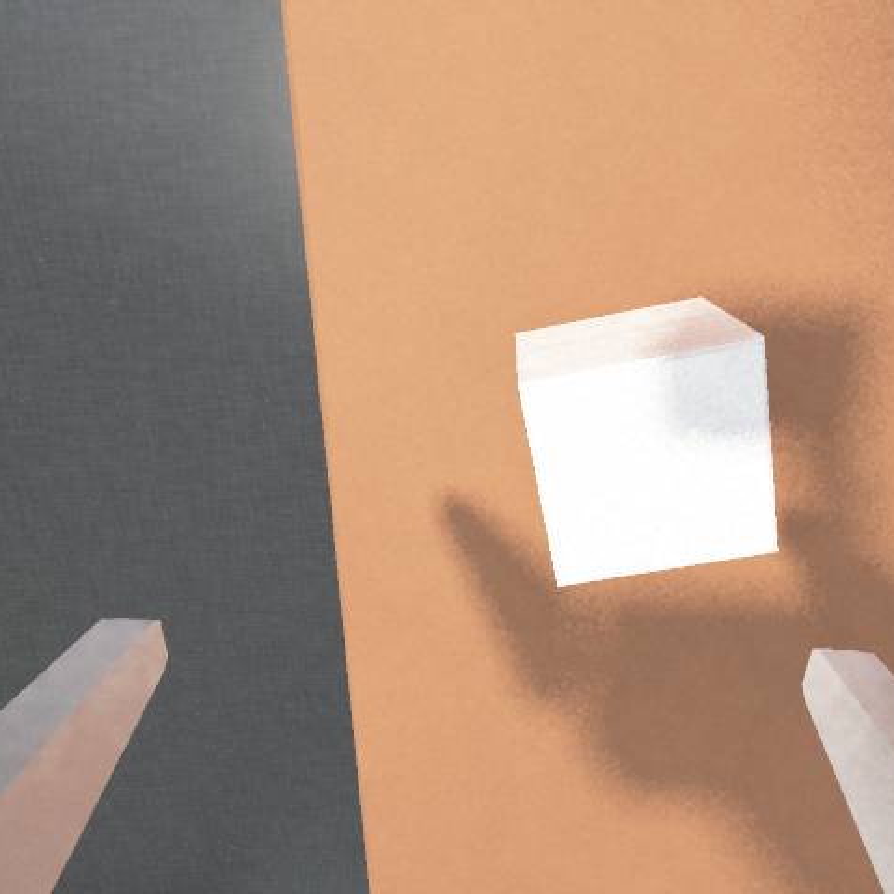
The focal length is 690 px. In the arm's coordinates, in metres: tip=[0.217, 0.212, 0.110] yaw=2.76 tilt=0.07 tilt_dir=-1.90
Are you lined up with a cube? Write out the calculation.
Cube: at (649, 440)
Where the gripper would land: (496, 391)
Offset right in the picture ≈ 0.031 m
Offset up in the picture ≈ 0.006 m (measured in the arm's xy plane; from this camera angle, the point appears below the landing spot)
Picture right, in the arm's axes = (cos(yaw), sin(yaw)) = (cos(2.76), sin(2.76)) = (-0.928, 0.372)
Picture up, in the arm's axes = (-sin(yaw), cos(yaw)) = (-0.372, -0.928)
Move = offset right × picture right + offset up × picture up = 0.031 × (-0.928, 0.372) + 0.006 × (-0.372, -0.928) = (-0.031, 0.006) m
Goal = tip + move = (0.217, 0.212) + (-0.031, 0.006) = (0.186, 0.218) m
Length of the move = √((-0.031)² + 0.006²) = 0.032 m
Lined up (within 0.02 m)? 0.032 ≥ 0.02, so no
